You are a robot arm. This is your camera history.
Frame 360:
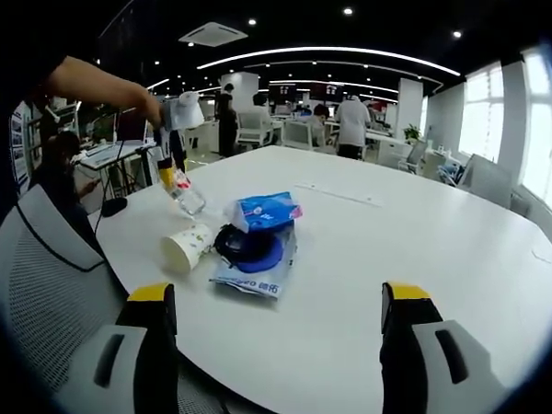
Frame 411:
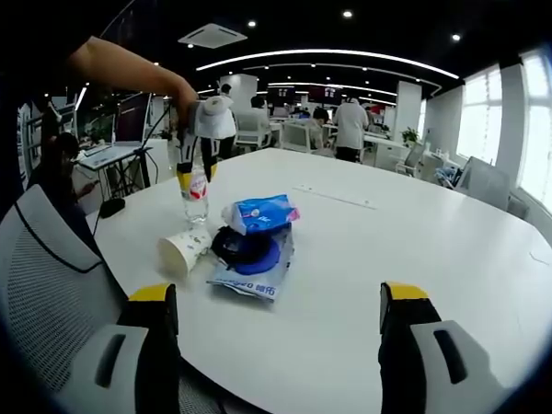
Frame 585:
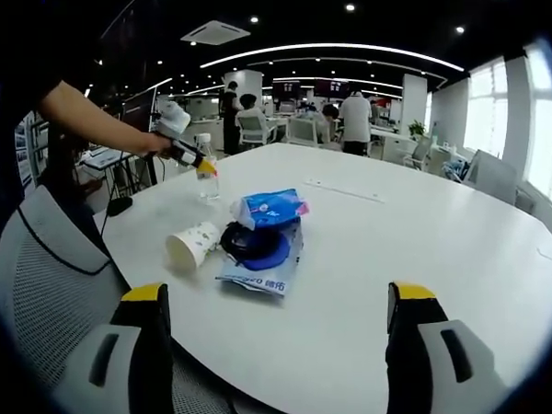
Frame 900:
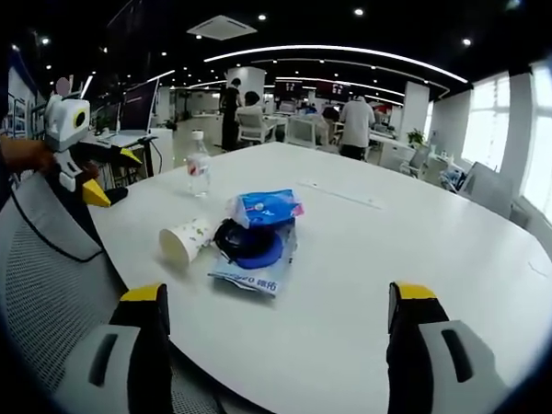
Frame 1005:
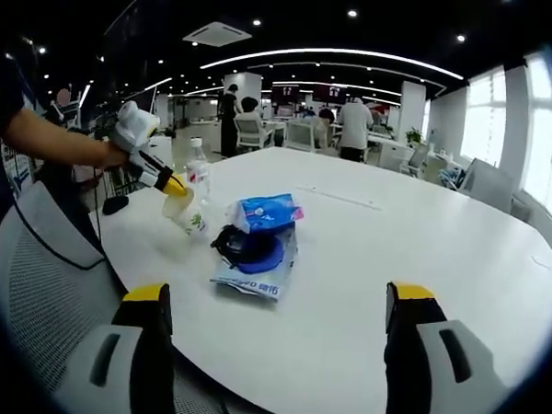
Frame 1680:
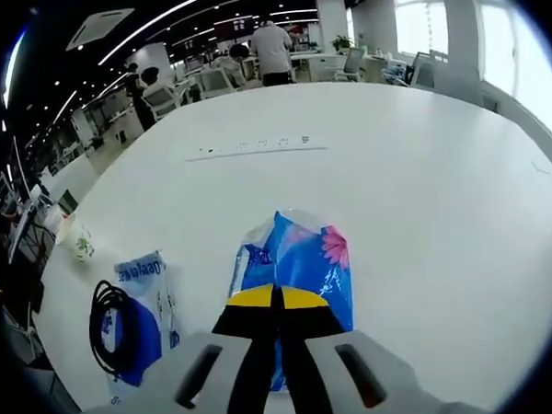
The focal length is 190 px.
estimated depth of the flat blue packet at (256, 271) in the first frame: 30.1 centimeters
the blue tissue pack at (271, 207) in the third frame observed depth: 36.4 centimeters
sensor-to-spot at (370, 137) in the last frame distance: 33.3 centimeters
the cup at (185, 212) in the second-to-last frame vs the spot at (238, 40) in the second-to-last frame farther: the spot at (238, 40) in the second-to-last frame
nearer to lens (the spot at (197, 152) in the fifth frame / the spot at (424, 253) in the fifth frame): the spot at (424, 253) in the fifth frame
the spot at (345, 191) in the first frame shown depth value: 63.5 centimeters
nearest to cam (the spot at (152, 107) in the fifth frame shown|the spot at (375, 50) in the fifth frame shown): the spot at (152, 107) in the fifth frame shown
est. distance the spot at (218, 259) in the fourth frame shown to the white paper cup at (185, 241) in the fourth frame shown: 6.5 centimeters
